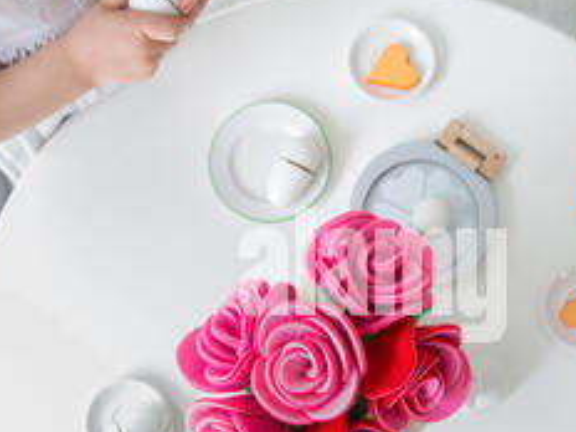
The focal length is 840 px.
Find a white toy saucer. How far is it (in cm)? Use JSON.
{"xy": [259, 157], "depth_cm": 80.8}
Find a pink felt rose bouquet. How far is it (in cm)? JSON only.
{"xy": [324, 373], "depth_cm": 53.3}
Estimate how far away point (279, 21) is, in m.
0.817
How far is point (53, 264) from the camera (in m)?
0.801
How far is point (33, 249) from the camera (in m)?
0.803
